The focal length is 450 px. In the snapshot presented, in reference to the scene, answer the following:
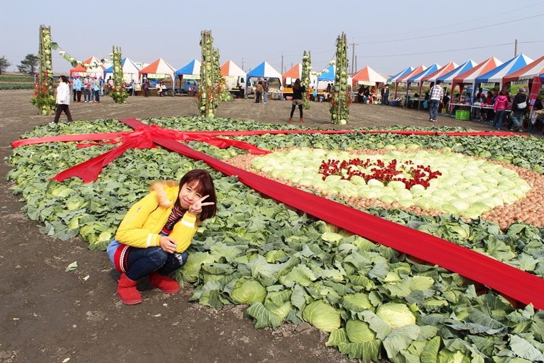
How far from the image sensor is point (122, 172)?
7320 millimetres

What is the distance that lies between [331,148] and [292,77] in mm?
40240

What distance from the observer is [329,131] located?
12.7 m

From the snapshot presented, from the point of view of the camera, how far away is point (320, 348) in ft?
10.2

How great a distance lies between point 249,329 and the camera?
332cm

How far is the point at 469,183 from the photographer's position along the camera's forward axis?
7074 mm

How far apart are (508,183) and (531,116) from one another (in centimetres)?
1565

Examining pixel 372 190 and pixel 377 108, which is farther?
pixel 377 108

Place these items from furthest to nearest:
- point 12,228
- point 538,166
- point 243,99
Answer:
1. point 243,99
2. point 538,166
3. point 12,228

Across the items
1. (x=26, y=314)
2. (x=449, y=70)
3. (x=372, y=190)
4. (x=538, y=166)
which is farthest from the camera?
(x=449, y=70)

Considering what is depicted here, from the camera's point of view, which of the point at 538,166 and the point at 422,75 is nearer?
the point at 538,166

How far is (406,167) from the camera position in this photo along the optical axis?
26.1ft

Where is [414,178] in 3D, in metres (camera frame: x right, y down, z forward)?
(2.29, -0.05, 7.17)

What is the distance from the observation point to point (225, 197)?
19.6 ft

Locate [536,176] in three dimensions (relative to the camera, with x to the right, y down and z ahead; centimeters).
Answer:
(489, -10, 823)

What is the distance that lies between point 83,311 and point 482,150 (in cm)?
946

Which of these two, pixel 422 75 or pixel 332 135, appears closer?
pixel 332 135

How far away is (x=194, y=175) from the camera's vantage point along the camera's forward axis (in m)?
3.46

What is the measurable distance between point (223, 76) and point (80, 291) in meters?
44.1

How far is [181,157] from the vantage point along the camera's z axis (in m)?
8.59

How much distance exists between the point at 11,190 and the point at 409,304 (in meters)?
6.53

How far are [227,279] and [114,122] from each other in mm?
11822

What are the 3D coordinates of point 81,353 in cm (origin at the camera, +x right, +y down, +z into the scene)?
(-129, 116, 302)
